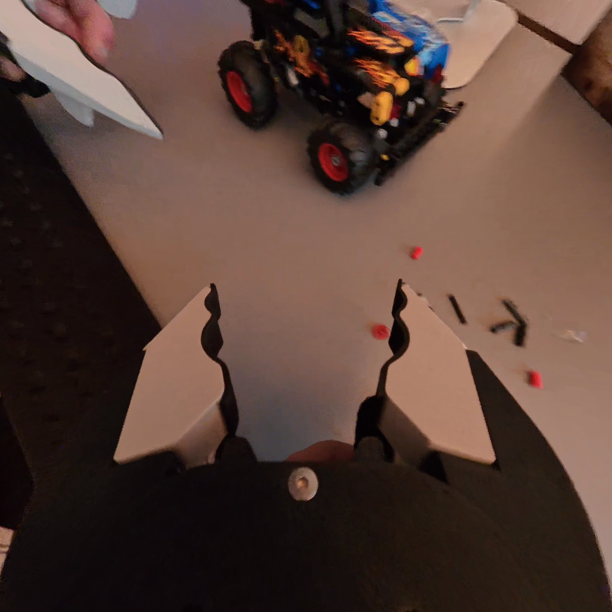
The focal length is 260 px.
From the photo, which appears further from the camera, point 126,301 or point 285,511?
point 126,301

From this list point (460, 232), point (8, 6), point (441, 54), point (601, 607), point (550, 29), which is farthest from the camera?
point (550, 29)

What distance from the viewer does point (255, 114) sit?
0.757ft

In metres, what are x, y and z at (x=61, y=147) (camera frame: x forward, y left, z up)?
(0.249, 0.238, 0.154)

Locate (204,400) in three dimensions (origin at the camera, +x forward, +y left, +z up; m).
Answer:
(0.069, 0.027, -0.025)

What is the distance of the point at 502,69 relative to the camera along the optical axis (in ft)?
0.902

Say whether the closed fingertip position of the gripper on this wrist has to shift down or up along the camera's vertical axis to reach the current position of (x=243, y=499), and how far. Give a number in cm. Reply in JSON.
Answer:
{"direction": "down", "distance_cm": 5.0}

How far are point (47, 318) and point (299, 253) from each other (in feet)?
0.601

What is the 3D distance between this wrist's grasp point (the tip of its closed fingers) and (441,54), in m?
0.180

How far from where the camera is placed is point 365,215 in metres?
0.222

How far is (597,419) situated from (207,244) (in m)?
0.307

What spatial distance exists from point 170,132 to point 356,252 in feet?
0.726

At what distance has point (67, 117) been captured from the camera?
26.1cm

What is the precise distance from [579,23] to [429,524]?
1.742 feet

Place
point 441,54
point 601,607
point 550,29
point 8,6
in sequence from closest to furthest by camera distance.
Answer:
1. point 601,607
2. point 8,6
3. point 441,54
4. point 550,29

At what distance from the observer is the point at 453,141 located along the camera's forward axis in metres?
0.246

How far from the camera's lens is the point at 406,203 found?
8.89 inches

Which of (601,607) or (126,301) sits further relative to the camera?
(126,301)

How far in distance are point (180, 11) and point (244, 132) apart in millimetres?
217

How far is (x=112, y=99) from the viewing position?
0.471 ft

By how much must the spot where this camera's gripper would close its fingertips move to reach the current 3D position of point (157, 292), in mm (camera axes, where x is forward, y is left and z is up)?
(51, 118, -4)

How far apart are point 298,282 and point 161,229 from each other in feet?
0.420

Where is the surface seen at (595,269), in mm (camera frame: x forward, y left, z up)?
(204, -229, 29)

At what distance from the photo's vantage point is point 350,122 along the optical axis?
0.180m

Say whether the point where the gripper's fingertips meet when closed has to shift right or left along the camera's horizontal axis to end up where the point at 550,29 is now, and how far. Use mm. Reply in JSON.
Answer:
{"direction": "right", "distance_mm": 279}

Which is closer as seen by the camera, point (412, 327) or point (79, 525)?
point (79, 525)

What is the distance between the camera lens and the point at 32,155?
0.737ft
